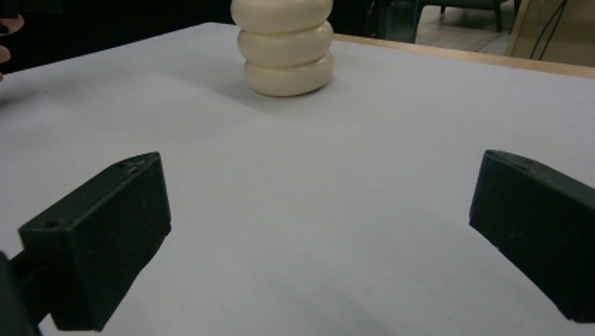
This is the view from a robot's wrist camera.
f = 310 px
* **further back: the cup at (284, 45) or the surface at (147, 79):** The surface at (147, 79)
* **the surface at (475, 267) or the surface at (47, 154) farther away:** The surface at (47, 154)
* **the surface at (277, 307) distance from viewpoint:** 14.3 centimeters
